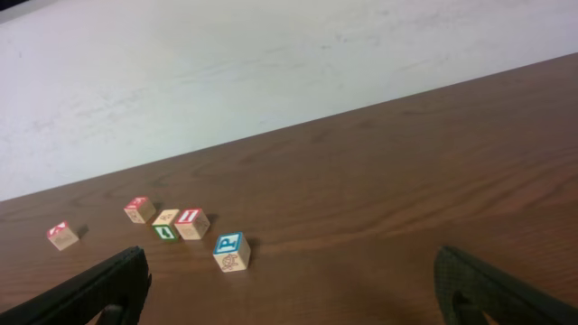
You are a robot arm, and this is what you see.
Query: which one is more distant pixel (192,72) or pixel (396,251)
Result: Pixel (192,72).
Query: which one is more distant pixel (282,90) or pixel (539,232)
Result: Pixel (282,90).
Query: which one is more distant pixel (389,290) or pixel (23,190)
Result: Pixel (23,190).
Query: Tell me the distance from the viewpoint to pixel (408,18). (Unit: millimetres)
Result: 532 mm.
Query: What is the distance between pixel (539,232) and pixel (408,18), measured point to point, in millimetres?
Result: 421 mm.
Query: How far is pixel (389,290) to pixel (396,251), in millimetres?
Result: 45 mm.
Query: Tell me the distance between pixel (192,72) and pixel (282,90). (Unit: millimetres)
Result: 187 mm.
